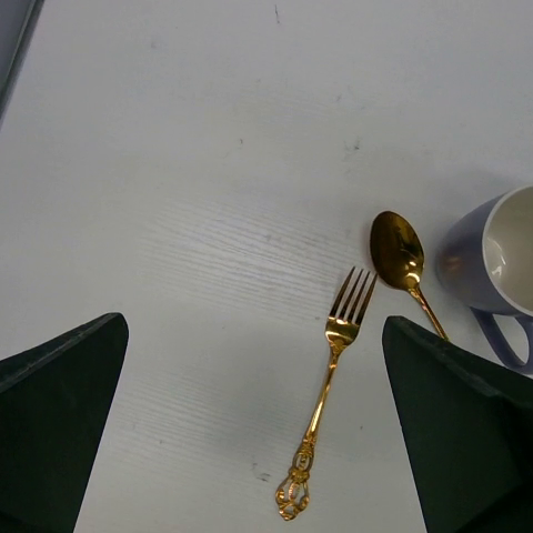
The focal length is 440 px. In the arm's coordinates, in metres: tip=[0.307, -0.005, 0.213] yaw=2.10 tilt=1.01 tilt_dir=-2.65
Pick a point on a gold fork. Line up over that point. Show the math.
Gold fork: pixel (343, 324)
Spot straight below the gripper: (251, 325)
Offset right in the picture ≈ 0.073 m
Offset up in the picture ≈ 0.000 m
Picture right, in the arm's axes = (cos(yaw), sin(yaw)) = (cos(2.10), sin(2.10)) = (-0.505, 0.863)
Picture up, in the arm's axes = (-sin(yaw), cos(yaw)) = (-0.863, -0.505)
Move = offset right · picture right + offset up · picture up = 0.073 · (-0.505, 0.863) + 0.000 · (-0.863, -0.505) = (-0.037, 0.063) m
Goal = tip + move = (0.307, -0.005) + (-0.037, 0.063) = (0.270, 0.058) m
Distance to move = √((-0.037)² + 0.063²) = 0.073 m
Lined up before moving (within 0.02 m)? 0.073 ≥ 0.02, so no
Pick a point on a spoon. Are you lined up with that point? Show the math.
Spoon: pixel (394, 244)
Spot straight below the gripper: (251, 325)
Offset right in the picture ≈ 0.107 m
Offset up in the picture ≈ 0.060 m
Picture right, in the arm's axes = (cos(yaw), sin(yaw)) = (cos(2.10), sin(2.10)) = (-0.505, 0.863)
Picture up, in the arm's axes = (-sin(yaw), cos(yaw)) = (-0.863, -0.505)
Move = offset right · picture right + offset up · picture up = 0.107 · (-0.505, 0.863) + 0.060 · (-0.863, -0.505) = (-0.106, 0.062) m
Goal = tip + move = (0.307, -0.005) + (-0.106, 0.062) = (0.201, 0.057) m
Distance to move = √((-0.106)² + 0.062²) = 0.123 m
Lined up (within 0.02 m)? 0.123 ≥ 0.02, so no
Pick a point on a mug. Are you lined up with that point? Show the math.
Mug: pixel (528, 258)
Spot straight below the gripper: (251, 325)
Offset right in the picture ≈ 0.204 m
Offset up in the picture ≈ 0.049 m
Picture right, in the arm's axes = (cos(yaw), sin(yaw)) = (cos(2.10), sin(2.10)) = (-0.505, 0.863)
Picture up, in the arm's axes = (-sin(yaw), cos(yaw)) = (-0.863, -0.505)
Move = offset right · picture right + offset up · picture up = 0.204 · (-0.505, 0.863) + 0.049 · (-0.863, -0.505) = (-0.145, 0.151) m
Goal = tip + move = (0.307, -0.005) + (-0.145, 0.151) = (0.162, 0.146) m
Distance to move = √((-0.145)² + 0.151²) = 0.209 m
Lined up (within 0.02 m)? 0.209 ≥ 0.02, so no
